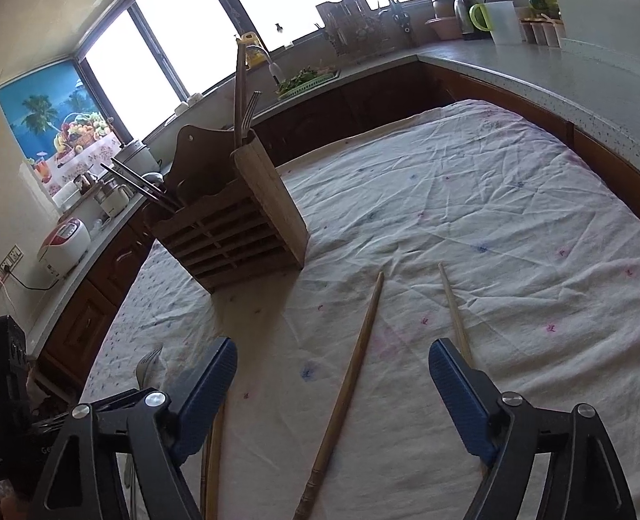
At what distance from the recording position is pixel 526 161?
0.257m

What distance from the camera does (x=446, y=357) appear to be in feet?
0.313

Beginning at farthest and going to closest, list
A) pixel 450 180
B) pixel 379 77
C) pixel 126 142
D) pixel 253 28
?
pixel 126 142
pixel 253 28
pixel 379 77
pixel 450 180

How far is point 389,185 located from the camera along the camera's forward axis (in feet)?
1.132

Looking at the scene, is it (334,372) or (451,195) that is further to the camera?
(451,195)

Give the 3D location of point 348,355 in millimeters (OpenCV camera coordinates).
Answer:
(21, 70, 206)

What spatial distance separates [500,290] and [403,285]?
0.079m

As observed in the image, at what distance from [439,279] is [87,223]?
1936 mm

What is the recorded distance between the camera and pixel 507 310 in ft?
0.547

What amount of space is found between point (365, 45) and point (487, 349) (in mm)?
1566

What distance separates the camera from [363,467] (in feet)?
0.462

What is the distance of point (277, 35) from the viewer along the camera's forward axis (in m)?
1.409

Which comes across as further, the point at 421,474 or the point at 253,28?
the point at 253,28

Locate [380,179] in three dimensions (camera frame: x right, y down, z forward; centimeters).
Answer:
(7.9, -10.7, 36.9)

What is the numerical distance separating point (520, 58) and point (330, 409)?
76.5cm

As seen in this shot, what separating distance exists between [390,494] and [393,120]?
4.194ft

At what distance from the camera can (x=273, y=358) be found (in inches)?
9.30

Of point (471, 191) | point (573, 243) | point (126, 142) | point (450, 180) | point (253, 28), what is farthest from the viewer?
point (126, 142)

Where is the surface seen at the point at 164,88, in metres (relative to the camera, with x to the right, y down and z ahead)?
(-1.191, -1.289, 1.686)

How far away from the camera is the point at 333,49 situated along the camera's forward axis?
4.310ft

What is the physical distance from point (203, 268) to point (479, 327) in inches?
11.51

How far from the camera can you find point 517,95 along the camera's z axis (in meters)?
0.350

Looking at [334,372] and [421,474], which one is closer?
[421,474]
